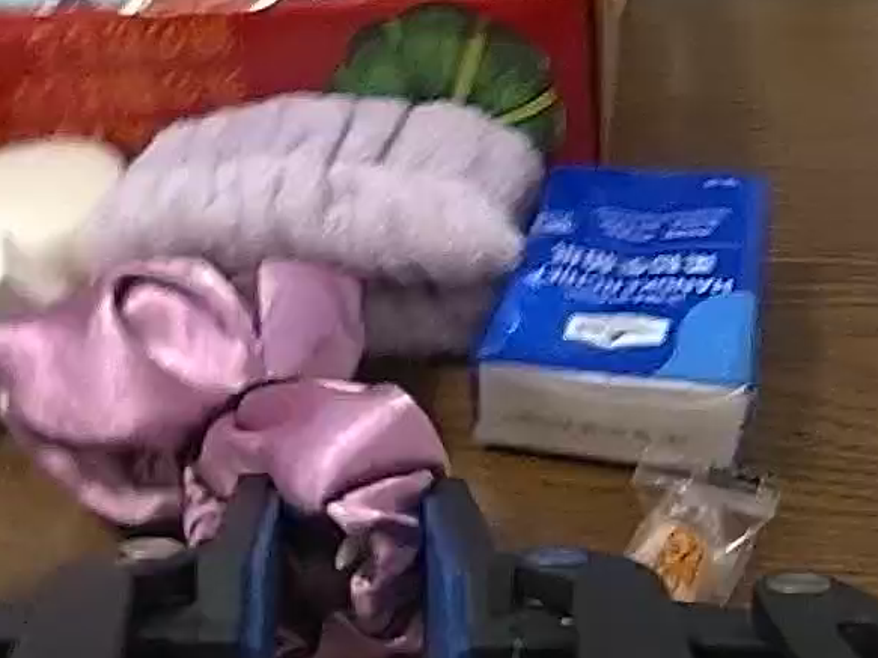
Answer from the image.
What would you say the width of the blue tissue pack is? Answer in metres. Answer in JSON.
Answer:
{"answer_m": 0.051}
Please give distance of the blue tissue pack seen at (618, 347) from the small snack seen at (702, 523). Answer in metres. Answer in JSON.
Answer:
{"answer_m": 0.039}
